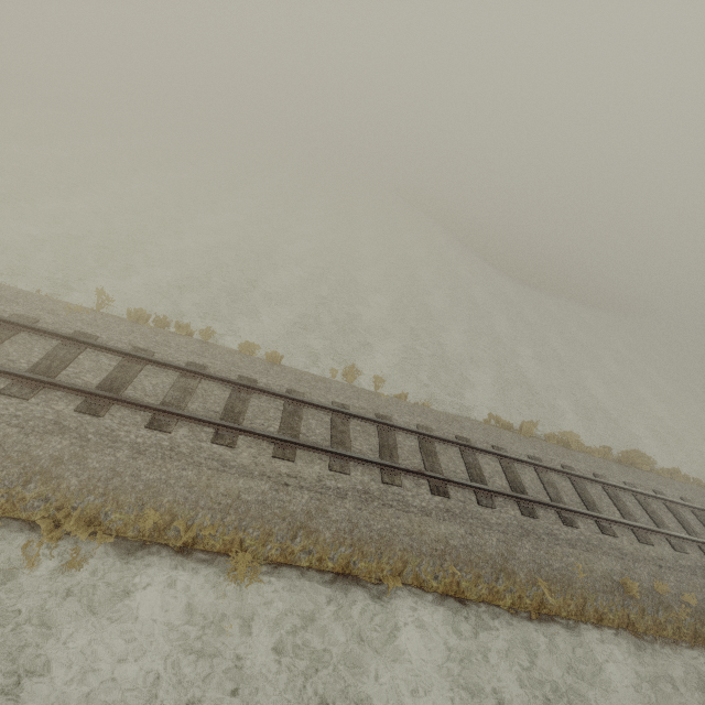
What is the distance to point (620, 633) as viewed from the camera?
889 cm

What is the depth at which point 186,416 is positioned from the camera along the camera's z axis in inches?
324

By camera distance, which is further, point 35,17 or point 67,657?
point 35,17

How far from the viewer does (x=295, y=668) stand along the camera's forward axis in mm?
6234

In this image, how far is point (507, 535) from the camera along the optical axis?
9242mm

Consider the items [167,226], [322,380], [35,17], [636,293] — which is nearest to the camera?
[322,380]

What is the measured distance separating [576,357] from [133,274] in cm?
2777

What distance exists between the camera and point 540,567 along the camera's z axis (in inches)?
349

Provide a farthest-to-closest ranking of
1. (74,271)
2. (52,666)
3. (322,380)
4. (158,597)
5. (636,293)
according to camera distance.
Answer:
(636,293), (74,271), (322,380), (158,597), (52,666)

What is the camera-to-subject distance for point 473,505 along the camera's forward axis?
945cm

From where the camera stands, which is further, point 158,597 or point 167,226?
point 167,226

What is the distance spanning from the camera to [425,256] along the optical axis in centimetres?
3378

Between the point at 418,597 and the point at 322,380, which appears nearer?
the point at 418,597

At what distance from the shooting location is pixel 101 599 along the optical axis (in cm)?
604

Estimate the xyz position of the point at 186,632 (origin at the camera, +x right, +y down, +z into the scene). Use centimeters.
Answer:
(-286, 484, 609)

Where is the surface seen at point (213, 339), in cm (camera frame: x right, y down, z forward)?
(-494, -45, 1250)

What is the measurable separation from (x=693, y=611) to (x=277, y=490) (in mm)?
11909

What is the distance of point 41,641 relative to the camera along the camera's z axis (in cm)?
541
